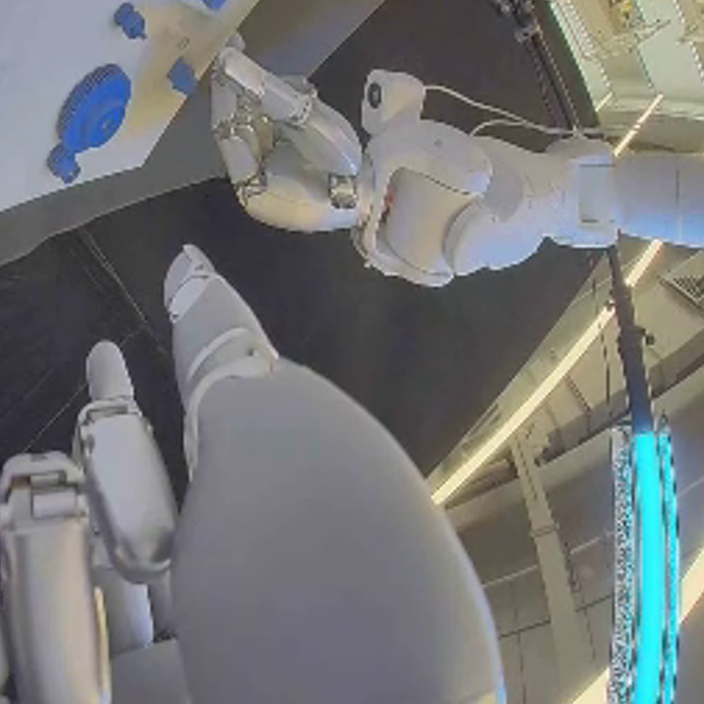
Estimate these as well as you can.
the spot at (516, 321) distance to camera (centimeters): 131.3
distance from the spot at (313, 346) to the spot at (148, 313) (centimeters): 50.3
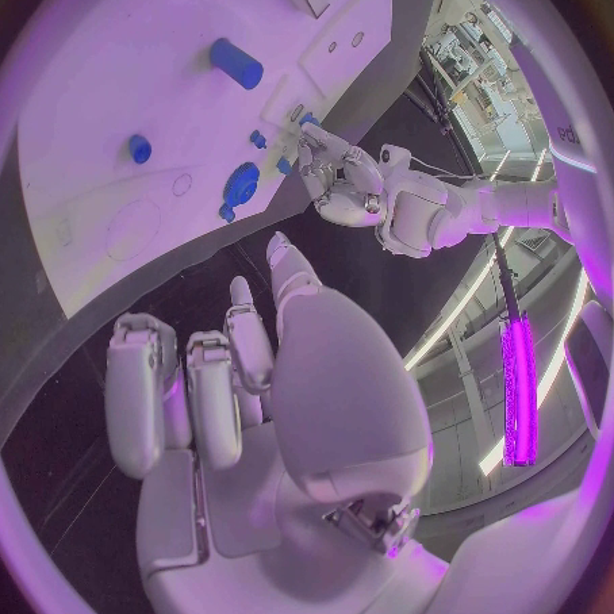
the spot at (438, 357) distance to camera (centimeters): 226.4
distance from the spot at (395, 314) to the spot at (221, 142) (centimeters): 122.1
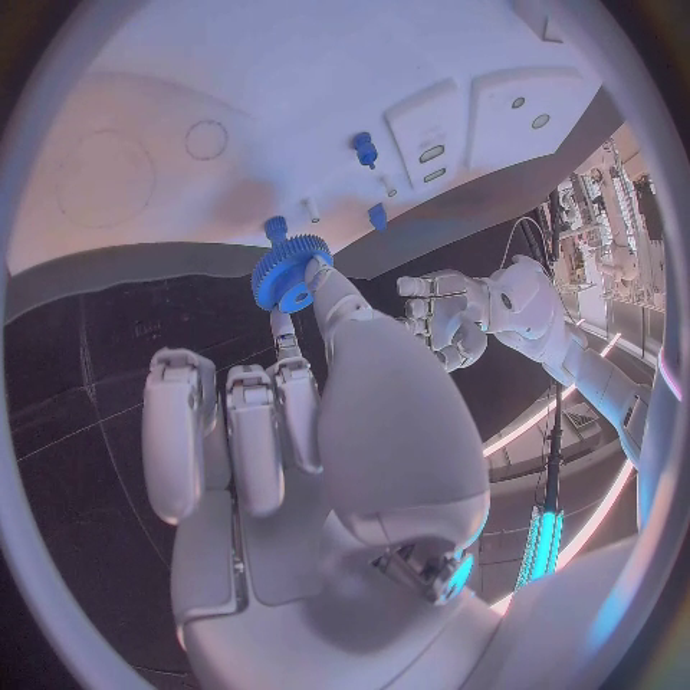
the spot at (456, 207) distance to camera (centimeters): 27.9
distance from the spot at (212, 315) to the spot at (456, 207) (centimeters): 77.1
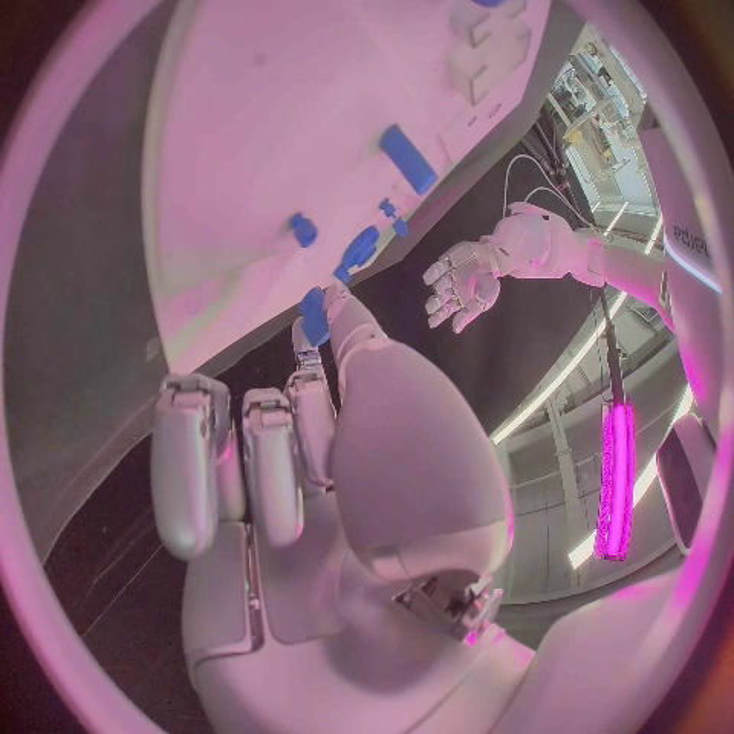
the spot at (523, 314) distance to camera (centimeters): 91.8
distance from the spot at (523, 314) to the spot at (228, 335) (centimeters): 128.9
